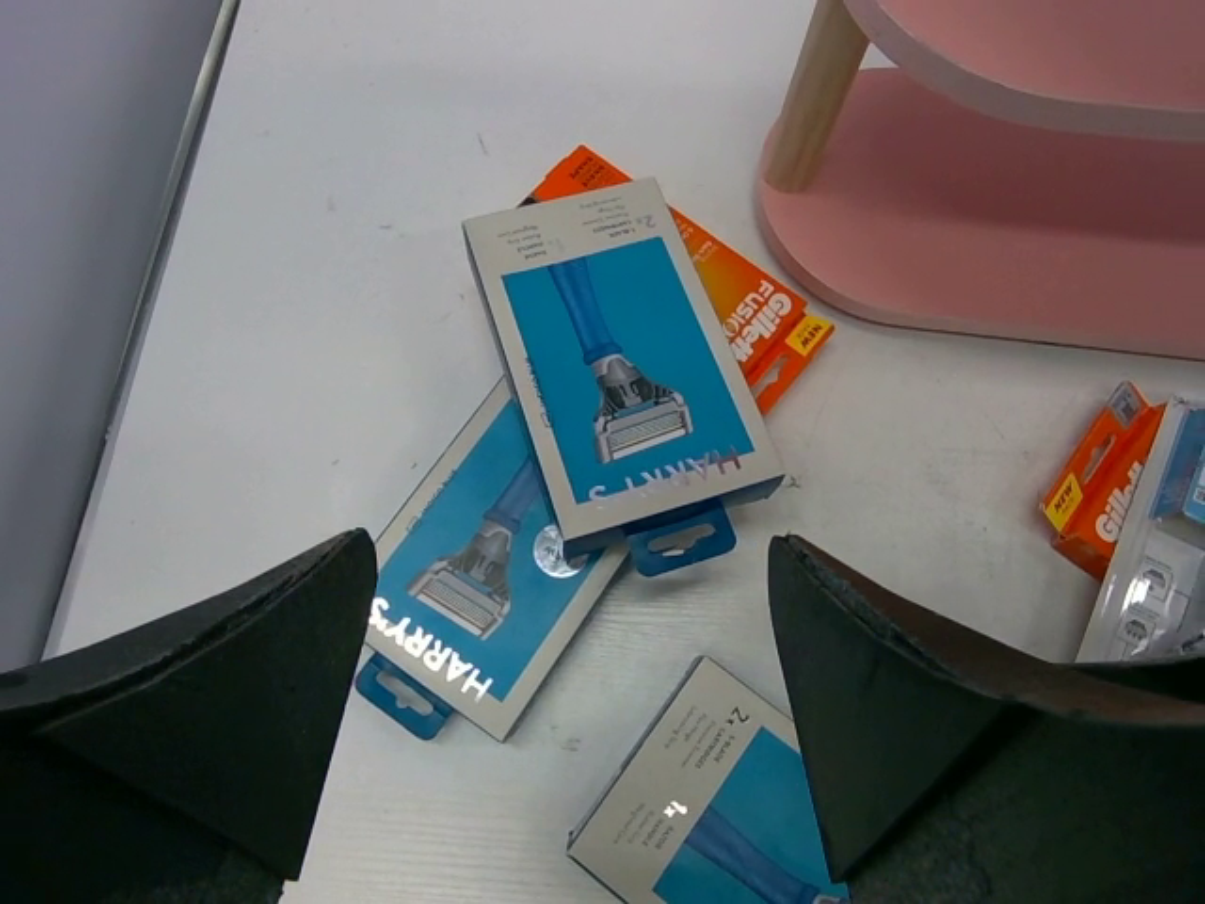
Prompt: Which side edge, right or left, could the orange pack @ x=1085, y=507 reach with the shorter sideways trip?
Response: right

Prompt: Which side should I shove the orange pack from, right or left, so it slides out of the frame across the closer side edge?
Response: left

